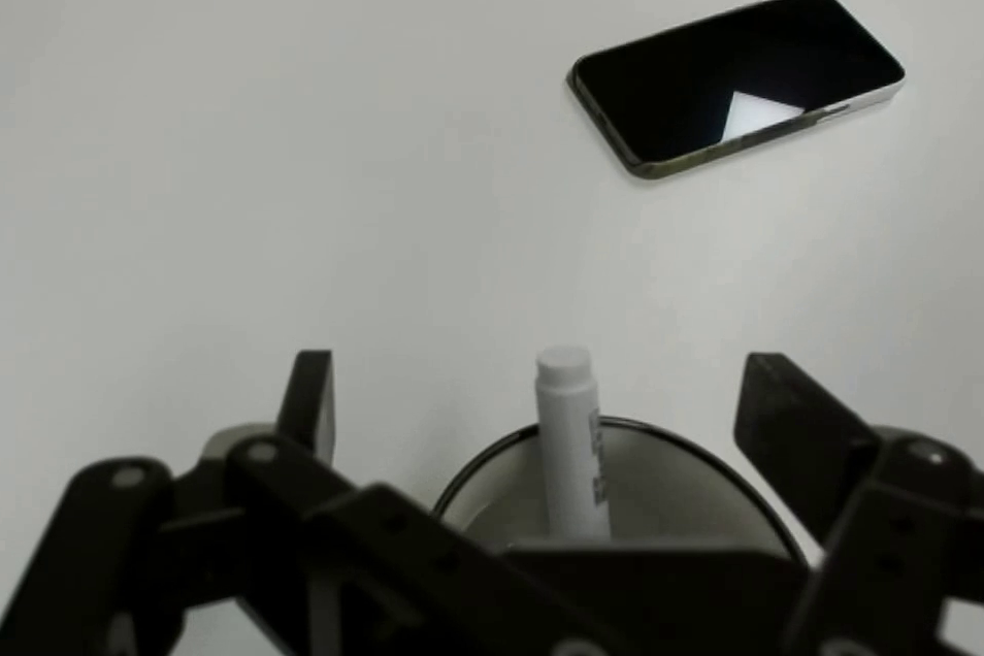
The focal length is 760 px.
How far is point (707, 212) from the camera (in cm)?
33.4
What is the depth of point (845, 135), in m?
0.354
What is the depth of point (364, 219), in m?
0.335
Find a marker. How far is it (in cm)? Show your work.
Position in the image: (571, 449)
Edge pixels: (539, 447), (600, 442)
Apparent span = √((600 − 539)² + (447 − 442)²) = 61 px
Real span ≈ 1.4 cm
Depth = focal length × real span / apparent span = 760 × 1.4 / 61 = 17.4 cm
